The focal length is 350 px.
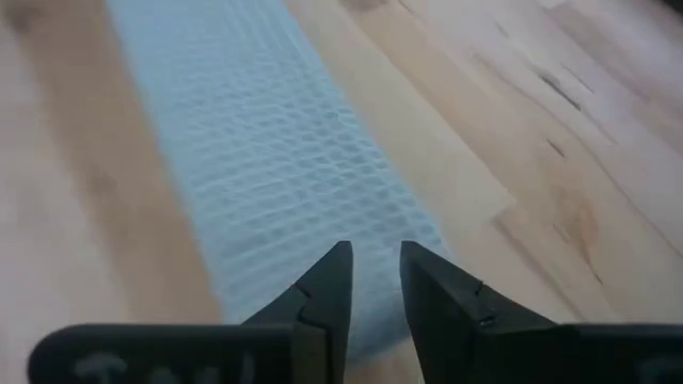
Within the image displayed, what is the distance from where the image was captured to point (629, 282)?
6.50 inches

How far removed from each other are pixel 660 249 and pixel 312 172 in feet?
0.593

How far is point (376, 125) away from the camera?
188mm

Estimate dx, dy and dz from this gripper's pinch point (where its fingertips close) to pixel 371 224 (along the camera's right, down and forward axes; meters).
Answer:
(0.002, -0.004, 0.051)

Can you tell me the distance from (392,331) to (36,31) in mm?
247

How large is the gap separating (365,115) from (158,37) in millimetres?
128

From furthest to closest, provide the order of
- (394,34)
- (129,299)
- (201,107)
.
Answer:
(394,34) > (201,107) > (129,299)

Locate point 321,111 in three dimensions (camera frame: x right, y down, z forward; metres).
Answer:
(-0.012, -0.044, 0.186)

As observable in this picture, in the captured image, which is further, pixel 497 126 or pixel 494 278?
pixel 497 126

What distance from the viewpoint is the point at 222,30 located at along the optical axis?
0.671ft

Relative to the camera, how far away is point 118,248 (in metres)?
0.147

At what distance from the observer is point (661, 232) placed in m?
0.178

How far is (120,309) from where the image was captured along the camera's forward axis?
138 millimetres

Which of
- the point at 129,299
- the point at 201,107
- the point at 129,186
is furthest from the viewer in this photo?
the point at 201,107

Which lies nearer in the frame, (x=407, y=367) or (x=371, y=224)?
(x=407, y=367)

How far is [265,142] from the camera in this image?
0.175 meters

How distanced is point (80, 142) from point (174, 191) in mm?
55

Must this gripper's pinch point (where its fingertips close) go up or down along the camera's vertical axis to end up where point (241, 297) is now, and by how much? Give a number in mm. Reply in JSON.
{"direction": "down", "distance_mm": 24}

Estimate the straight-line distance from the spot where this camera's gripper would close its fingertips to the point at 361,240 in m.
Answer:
0.047

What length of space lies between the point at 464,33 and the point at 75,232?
24.4cm

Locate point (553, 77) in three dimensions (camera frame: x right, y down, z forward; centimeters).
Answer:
(13.3, -7.4, 21.8)

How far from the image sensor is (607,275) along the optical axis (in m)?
0.165

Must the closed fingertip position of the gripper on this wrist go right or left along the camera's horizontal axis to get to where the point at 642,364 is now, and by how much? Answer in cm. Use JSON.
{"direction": "right", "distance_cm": 2.1}

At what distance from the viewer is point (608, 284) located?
0.163m

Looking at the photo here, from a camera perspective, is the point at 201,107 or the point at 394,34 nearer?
the point at 201,107

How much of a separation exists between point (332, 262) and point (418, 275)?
22mm

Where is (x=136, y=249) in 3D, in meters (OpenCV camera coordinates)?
(-0.090, 0.024, 0.148)
